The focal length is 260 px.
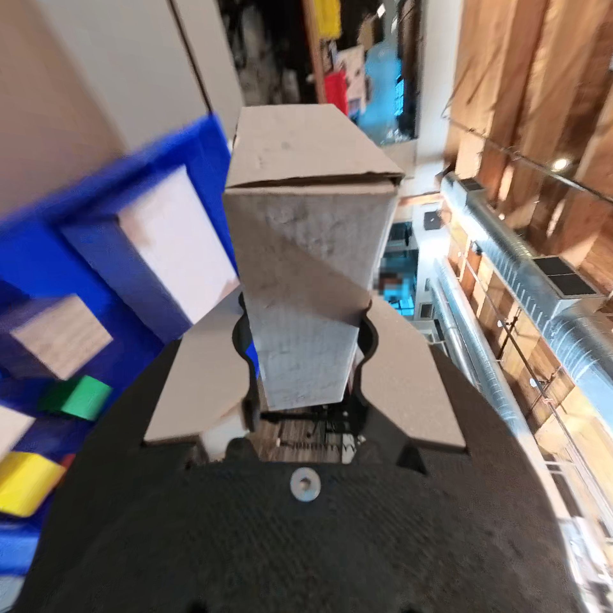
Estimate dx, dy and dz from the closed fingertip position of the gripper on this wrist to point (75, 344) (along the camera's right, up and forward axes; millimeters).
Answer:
(-146, -39, 10)

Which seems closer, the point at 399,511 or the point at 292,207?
the point at 399,511

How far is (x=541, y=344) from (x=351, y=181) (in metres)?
5.306

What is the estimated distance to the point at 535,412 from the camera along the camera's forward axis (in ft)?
13.495

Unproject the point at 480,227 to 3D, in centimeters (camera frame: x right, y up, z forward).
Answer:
(261.7, 118.3, 386.5)

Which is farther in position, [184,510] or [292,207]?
[292,207]

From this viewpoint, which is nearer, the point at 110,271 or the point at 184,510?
the point at 184,510

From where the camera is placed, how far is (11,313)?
156 millimetres

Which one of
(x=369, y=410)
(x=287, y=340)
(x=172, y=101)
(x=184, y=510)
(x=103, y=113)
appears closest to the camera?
(x=184, y=510)

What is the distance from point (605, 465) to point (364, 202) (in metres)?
4.749

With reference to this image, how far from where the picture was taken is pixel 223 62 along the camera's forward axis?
45.3 centimetres

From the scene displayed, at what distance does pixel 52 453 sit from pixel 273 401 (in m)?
0.164

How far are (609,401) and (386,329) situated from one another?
2908 millimetres

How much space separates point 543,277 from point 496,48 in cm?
469.8

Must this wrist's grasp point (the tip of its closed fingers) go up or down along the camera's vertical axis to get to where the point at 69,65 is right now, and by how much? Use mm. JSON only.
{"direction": "up", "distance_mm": 180}

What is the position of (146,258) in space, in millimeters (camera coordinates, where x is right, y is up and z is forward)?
(-125, 38, 201)

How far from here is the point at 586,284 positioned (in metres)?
2.332

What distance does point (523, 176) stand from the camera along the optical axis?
368.2cm

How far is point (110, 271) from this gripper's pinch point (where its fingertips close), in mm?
172

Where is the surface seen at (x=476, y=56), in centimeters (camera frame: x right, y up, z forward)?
(320.6, 472.1, 485.9)

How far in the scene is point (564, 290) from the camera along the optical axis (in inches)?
92.81

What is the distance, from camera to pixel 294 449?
2868mm

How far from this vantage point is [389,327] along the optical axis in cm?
9.8

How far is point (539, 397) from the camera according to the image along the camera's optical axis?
12.995 feet

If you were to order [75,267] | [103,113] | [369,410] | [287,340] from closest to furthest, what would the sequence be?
1. [369,410]
2. [287,340]
3. [75,267]
4. [103,113]

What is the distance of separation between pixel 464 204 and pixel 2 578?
551.7cm

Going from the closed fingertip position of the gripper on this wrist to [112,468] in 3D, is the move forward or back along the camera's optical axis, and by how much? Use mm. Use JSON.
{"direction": "back", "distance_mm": 97}
